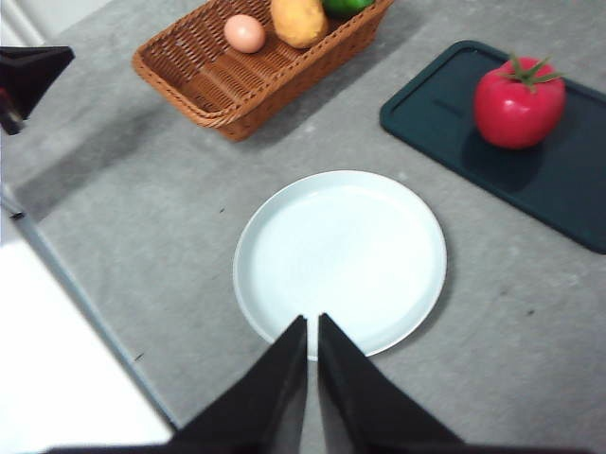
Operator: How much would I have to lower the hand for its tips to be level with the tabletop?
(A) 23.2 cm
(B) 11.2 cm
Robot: (A) 23.2 cm
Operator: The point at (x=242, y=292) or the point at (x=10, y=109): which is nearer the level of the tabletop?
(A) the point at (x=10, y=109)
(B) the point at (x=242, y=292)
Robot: (B) the point at (x=242, y=292)
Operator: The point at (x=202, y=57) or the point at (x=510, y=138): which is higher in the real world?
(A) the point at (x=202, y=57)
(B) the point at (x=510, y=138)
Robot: (B) the point at (x=510, y=138)
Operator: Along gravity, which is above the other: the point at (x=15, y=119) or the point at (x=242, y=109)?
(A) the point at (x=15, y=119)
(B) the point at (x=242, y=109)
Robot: (A) the point at (x=15, y=119)
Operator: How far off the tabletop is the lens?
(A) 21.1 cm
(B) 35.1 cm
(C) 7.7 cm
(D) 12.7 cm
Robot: (B) 35.1 cm
